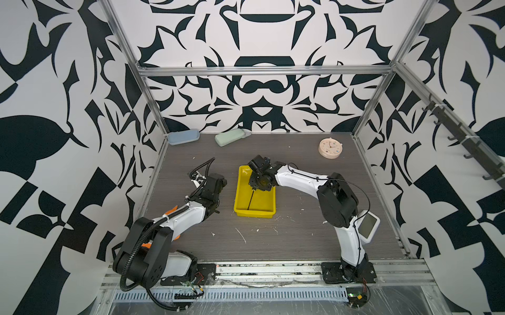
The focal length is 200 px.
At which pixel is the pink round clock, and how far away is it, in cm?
(331, 148), 112.9 cm
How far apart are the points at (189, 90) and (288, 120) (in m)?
0.592
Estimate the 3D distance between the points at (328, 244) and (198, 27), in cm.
105.1
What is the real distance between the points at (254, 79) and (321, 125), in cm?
52.3
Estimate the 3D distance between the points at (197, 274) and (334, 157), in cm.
87.5
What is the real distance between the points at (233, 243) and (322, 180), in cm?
49.5
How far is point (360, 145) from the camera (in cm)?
124.3
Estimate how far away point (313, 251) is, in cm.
81.1
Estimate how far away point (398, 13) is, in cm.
96.1
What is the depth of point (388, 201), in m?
0.991
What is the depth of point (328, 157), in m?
1.118
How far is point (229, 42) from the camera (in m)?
0.864
